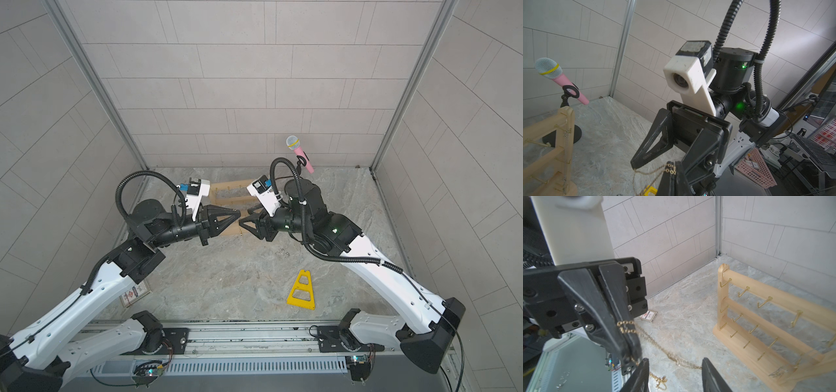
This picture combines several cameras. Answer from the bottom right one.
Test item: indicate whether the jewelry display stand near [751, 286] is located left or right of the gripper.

I'd say right.

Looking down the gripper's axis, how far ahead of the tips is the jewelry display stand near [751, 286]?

5.7 inches in the pointing direction.

